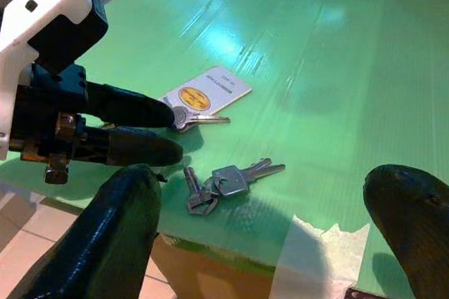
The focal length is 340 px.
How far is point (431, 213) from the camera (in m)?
0.07
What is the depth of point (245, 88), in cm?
29.6
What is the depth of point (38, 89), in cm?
17.0
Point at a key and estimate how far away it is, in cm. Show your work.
Pixel: (232, 180)
Endpoints: (214, 184), (285, 168)
Apparent span = sqrt((285 - 214)^2 + (184 - 168)^2) = 73 px
True span ≈ 5.0 cm
Distance = focal length * true span / apparent span = 340 * 5.0 / 73 = 23.3 cm
